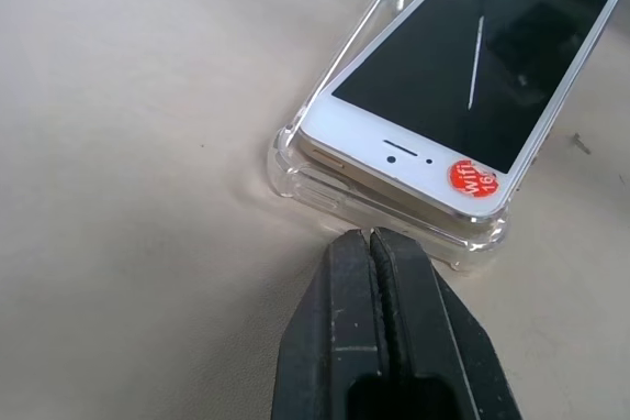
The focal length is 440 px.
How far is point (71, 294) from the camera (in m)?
0.09
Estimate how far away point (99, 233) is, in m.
0.10
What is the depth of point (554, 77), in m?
0.12
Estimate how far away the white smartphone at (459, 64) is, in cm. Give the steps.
Real span ≈ 5.4 cm
Opposite edges: (388, 26), (556, 116)
Span in the image = √((556 - 388)² + (116 - 26)²) = 191 px
Distance from the camera = focal length × real span / span in the image = 440 × 5.4 / 191 = 12.4 cm
